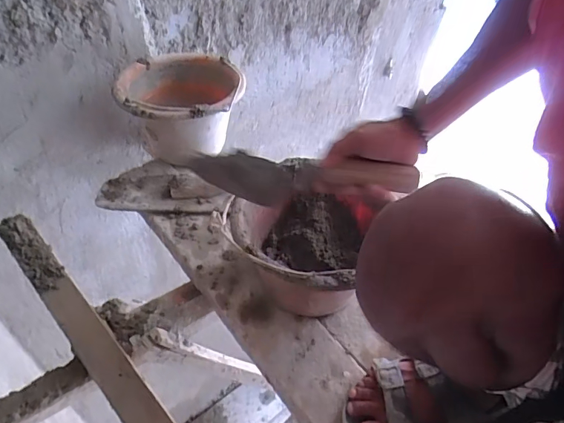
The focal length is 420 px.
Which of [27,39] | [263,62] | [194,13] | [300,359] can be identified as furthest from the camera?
[263,62]

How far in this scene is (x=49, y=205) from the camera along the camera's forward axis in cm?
99.8

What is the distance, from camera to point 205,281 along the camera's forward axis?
71.9 cm

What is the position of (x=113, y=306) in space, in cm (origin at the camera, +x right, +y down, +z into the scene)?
(-28.5, 16.2, 71.8)

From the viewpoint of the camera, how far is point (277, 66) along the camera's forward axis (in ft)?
4.038

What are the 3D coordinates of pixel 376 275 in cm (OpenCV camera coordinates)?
(6.2, 4.2, 27.7)

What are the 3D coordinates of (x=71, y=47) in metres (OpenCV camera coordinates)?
(-0.411, -0.322, 0.827)

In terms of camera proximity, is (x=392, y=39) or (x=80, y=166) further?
(x=392, y=39)

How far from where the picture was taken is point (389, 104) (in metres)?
1.812

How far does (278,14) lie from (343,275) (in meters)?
0.870

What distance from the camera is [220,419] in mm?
2453

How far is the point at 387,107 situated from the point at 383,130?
141.6 cm

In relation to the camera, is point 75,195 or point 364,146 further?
point 75,195

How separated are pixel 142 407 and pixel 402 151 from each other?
0.480 m

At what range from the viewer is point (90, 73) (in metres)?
0.876

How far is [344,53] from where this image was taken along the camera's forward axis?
143.6 cm

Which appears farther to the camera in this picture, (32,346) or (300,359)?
(32,346)

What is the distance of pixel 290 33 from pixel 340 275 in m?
0.904

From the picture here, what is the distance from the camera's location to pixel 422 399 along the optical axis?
1.788 feet

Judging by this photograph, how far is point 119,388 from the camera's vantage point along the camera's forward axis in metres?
0.596

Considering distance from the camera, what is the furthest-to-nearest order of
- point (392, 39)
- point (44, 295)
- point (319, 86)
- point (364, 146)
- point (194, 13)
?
point (392, 39) > point (319, 86) > point (194, 13) > point (44, 295) > point (364, 146)

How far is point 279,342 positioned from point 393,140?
0.343 m

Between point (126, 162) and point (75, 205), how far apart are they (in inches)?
6.42
